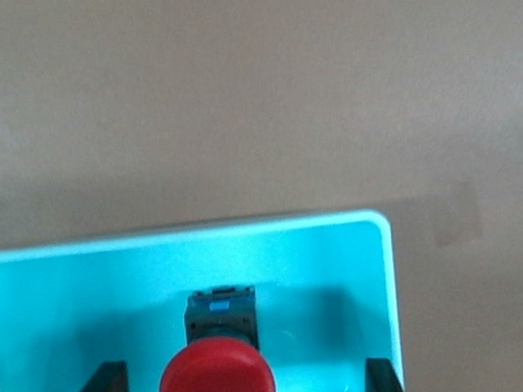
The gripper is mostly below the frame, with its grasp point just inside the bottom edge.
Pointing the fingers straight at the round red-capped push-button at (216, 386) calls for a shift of one centimetre to the left and zero centimetres down.
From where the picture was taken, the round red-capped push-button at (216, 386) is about sixteen centimetres away.
